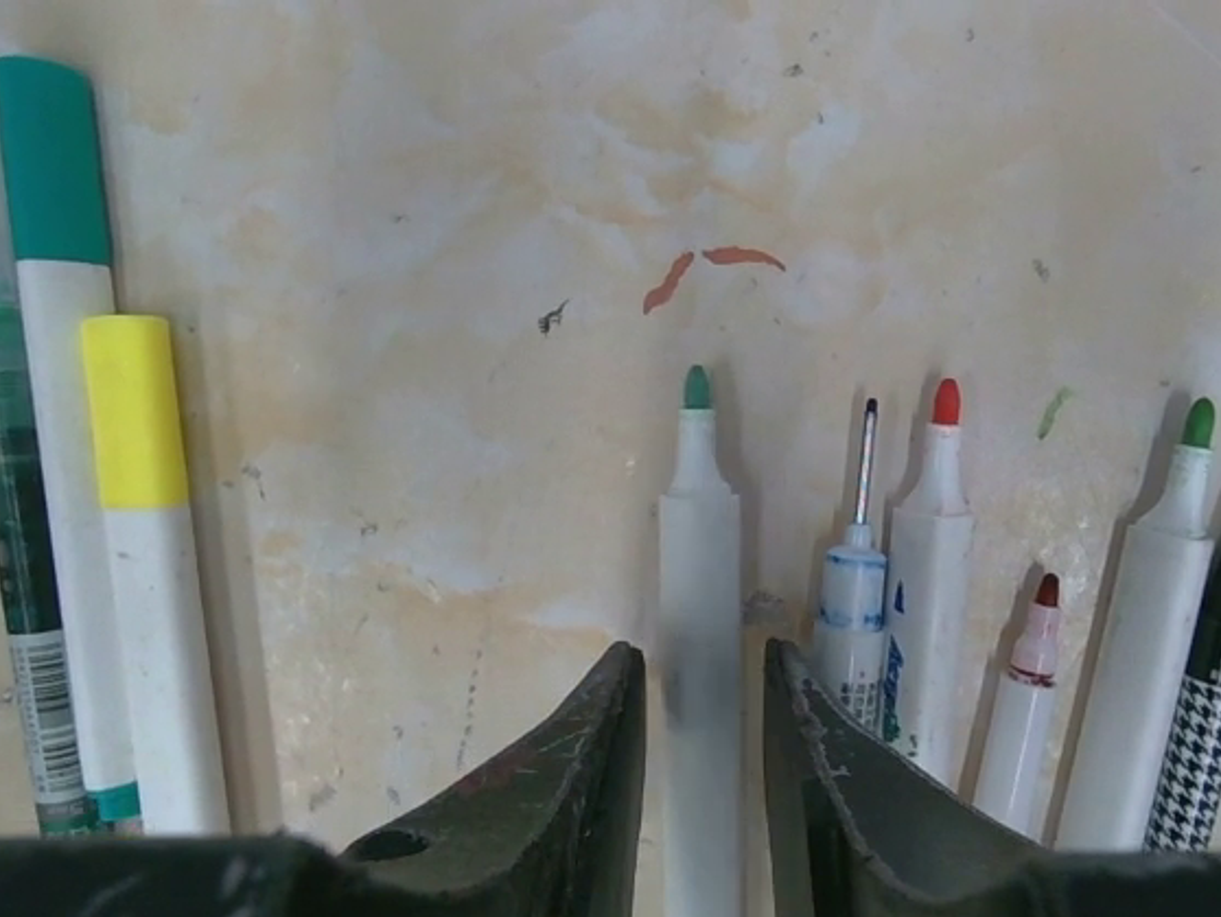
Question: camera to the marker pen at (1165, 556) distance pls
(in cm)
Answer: Roughly 14.2 cm from the viewpoint.

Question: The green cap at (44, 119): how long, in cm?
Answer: Approximately 3.0 cm.

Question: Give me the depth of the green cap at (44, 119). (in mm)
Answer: 145 mm or so.

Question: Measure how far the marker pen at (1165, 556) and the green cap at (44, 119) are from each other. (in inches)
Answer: I get 7.3 in.

